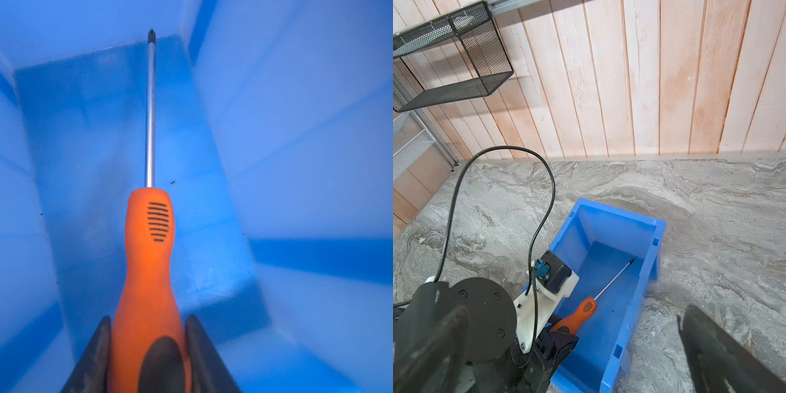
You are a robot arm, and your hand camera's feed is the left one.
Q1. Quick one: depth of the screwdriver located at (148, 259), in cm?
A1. 8.4 cm

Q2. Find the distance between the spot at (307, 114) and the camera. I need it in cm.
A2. 9.1 cm

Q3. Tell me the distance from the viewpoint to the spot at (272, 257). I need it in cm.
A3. 14.0 cm

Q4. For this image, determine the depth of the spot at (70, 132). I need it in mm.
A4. 129 mm

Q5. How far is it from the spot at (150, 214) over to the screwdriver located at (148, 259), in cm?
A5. 1.7 cm

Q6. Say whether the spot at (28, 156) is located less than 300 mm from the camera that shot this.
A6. yes

